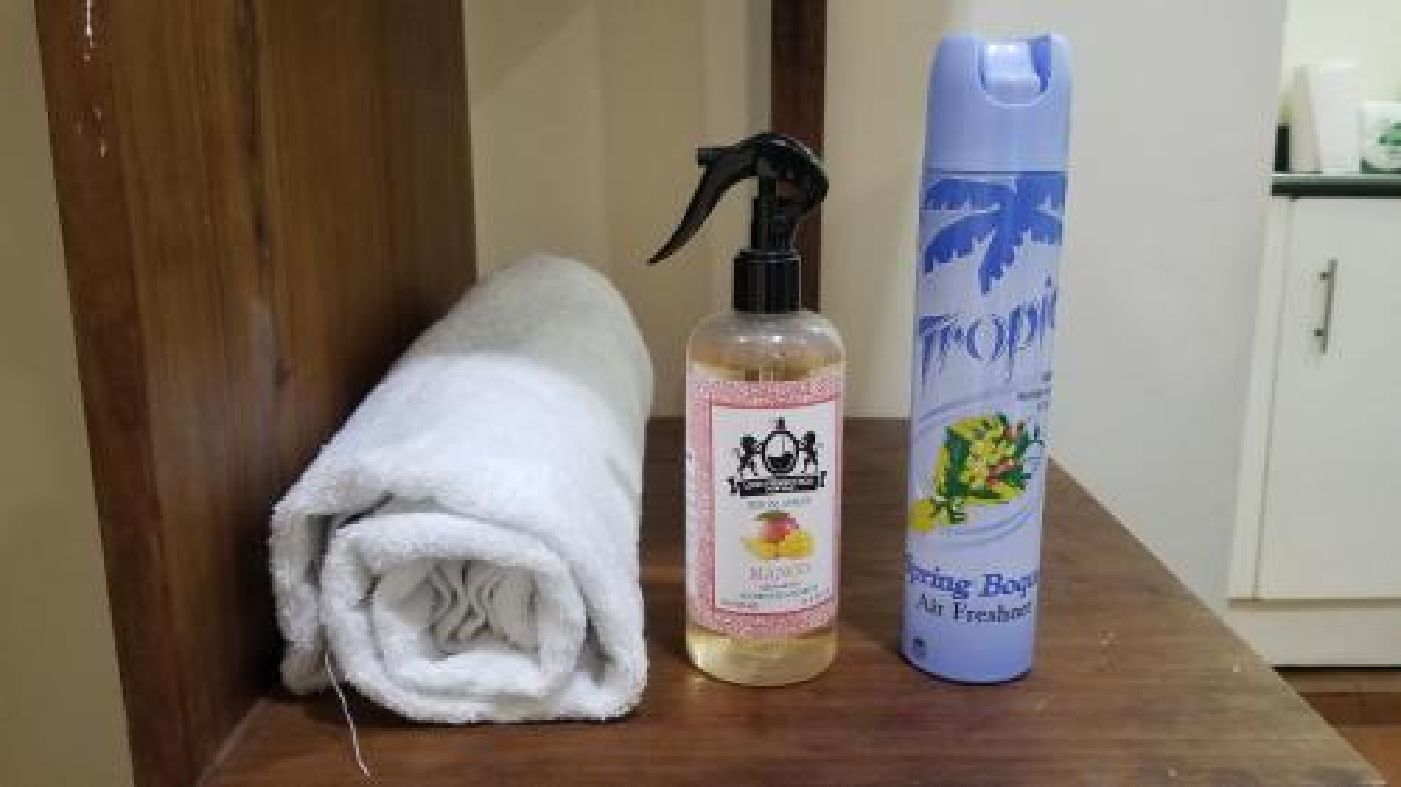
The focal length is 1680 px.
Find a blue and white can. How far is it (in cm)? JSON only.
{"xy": [982, 354], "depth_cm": 62.0}
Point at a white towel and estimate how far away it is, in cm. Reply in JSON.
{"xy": [480, 513], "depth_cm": 60.0}
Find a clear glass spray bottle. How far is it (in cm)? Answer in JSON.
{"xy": [760, 438], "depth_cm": 62.9}
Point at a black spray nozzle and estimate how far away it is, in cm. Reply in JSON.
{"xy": [771, 200], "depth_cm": 63.5}
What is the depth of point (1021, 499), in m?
0.63
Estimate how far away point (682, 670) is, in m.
0.67
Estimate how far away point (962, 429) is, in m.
0.63
